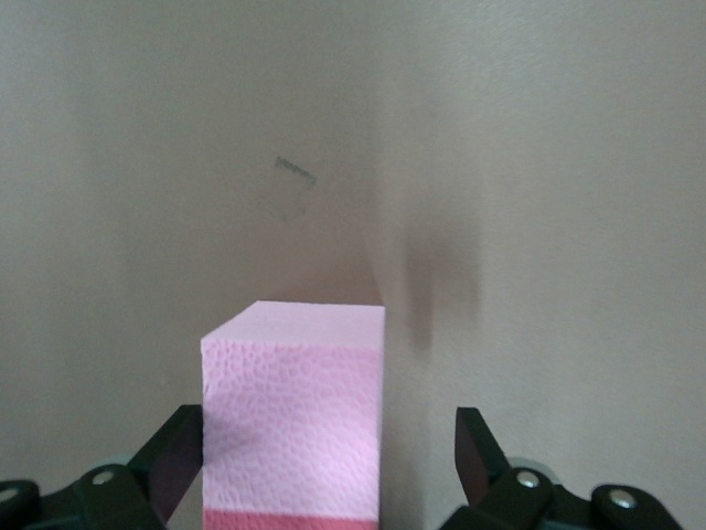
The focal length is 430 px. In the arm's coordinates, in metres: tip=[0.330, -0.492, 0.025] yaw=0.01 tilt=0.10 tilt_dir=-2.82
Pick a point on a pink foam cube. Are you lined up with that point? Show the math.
Pink foam cube: pixel (295, 420)
Spot straight below the gripper: (329, 431)
Error right in the image ≈ -0.006 m
Error up in the image ≈ 0.019 m
Image right, in the arm's axes = (cos(yaw), sin(yaw)) = (cos(0.01), sin(0.01)) = (1.000, 0.010)
Image up, in the arm's axes = (-sin(yaw), cos(yaw)) = (-0.010, 1.000)
Move = error right × image right + error up × image up = -0.006 × (1.000, 0.010) + 0.019 × (-0.010, 1.000) = (-0.006, 0.019) m
New position = tip + move = (0.330, -0.492) + (-0.006, 0.019) = (0.324, -0.473) m
Distance to move = √((-0.006)² + 0.019²) = 0.01992 m
Lined up (within 0.02 m)? 0.01992 < 0.02, so yes
